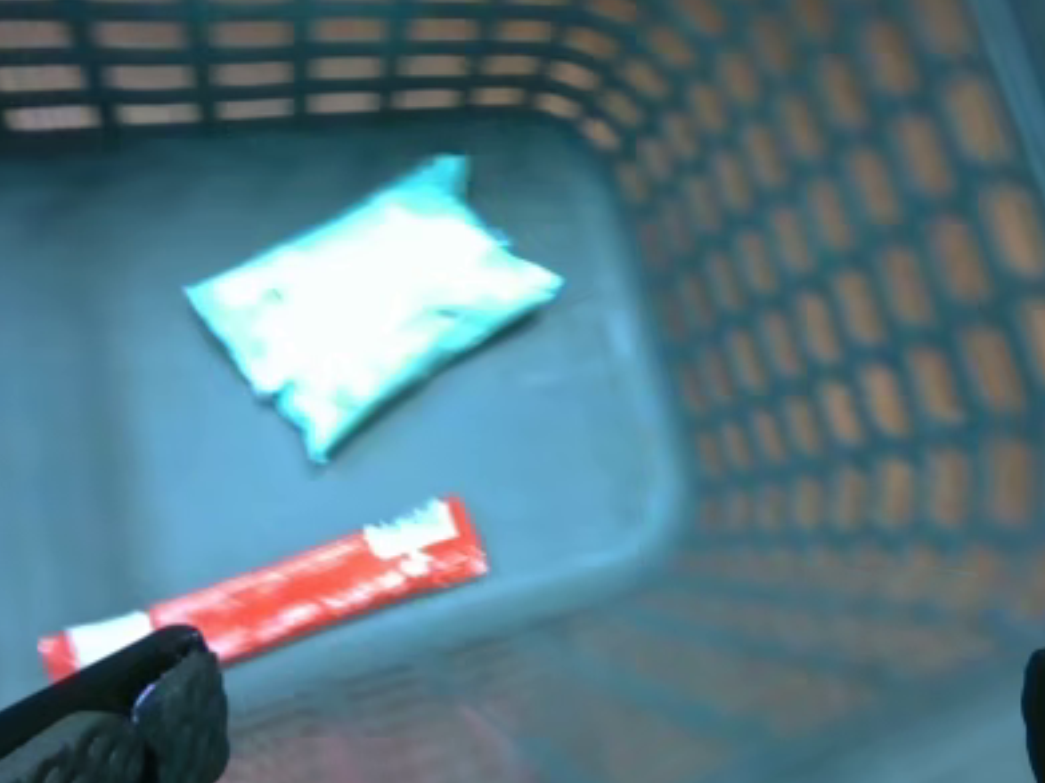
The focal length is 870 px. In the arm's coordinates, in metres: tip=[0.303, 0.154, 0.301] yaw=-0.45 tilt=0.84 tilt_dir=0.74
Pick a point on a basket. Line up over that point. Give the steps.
Basket: pixel (888, 426)
Spot straight below the gripper: (363, 648)
Gap right in the picture ≈ 0.150 m
Gap up in the picture ≈ 0.074 m
Picture right, in the arm's axes = (cos(yaw), sin(yaw)) = (cos(-0.45), sin(-0.45)) = (0.900, -0.435)
Picture up, in the arm's axes = (-sin(yaw), cos(yaw)) = (0.435, 0.900)
Move = gap right · picture right + gap up · picture up = 0.150 · (0.900, -0.435) + 0.074 · (0.435, 0.900) = (0.167, 0.001) m
New position = tip + move = (0.303, 0.154) + (0.167, 0.001) = (0.470, 0.155) m
Distance to move = √(0.167² + 0.001²) = 0.167 m
Lined up before moving (within 0.02 m)? 0.167 ≥ 0.02, so no
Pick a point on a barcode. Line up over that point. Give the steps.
Barcode: pixel (396, 538)
Spot straight below the gripper: (363, 648)
Gap right in the picture ≈ 0.010 m
Gap up in the picture ≈ 0.042 m
Picture right, in the arm's axes = (cos(yaw), sin(yaw)) = (cos(-0.45), sin(-0.45)) = (0.900, -0.435)
Picture up, in the arm's axes = (-sin(yaw), cos(yaw)) = (0.435, 0.900)
Move = gap right · picture right + gap up · picture up = 0.010 · (0.900, -0.435) + 0.042 · (0.435, 0.900) = (0.027, 0.033) m
New position = tip + move = (0.303, 0.154) + (0.027, 0.033) = (0.330, 0.187) m
Distance to move = √(0.027² + 0.033²) = 0.043 m
Lined up before moving (within 0.02 m)? 0.043 ≥ 0.02, so no
